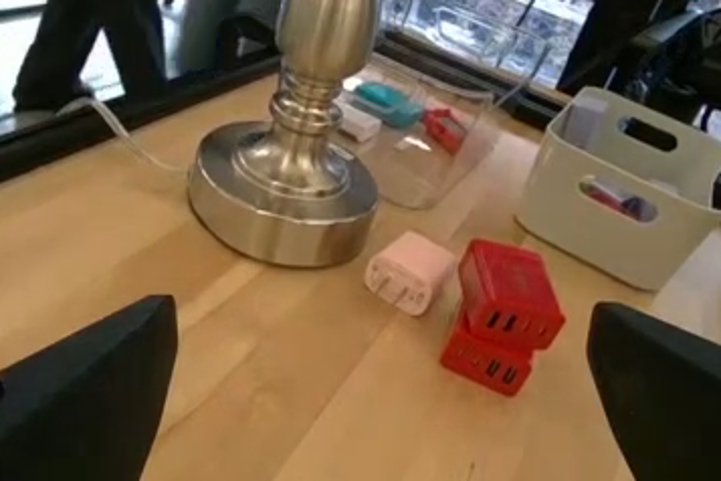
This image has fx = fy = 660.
[request] How far ahead of the fingertips is the pink charger, measured along the gripper's pointing direction (centimeters)? A rough figure will do. Digits only.
[reply] 27
[request] Tell me the distance from the camera to the red block at (511, 308). Give it in centimeters. A rough figure will do. Digits only.
[reply] 34
[request] Before grasping the red block at (511, 308), does the gripper need to go left?
[reply] No
[request] Quick one: lateral offset from the jaws to the pink charger (centimeters)? A rough figure will do. Digits only. Count left as positive.
[reply] -5
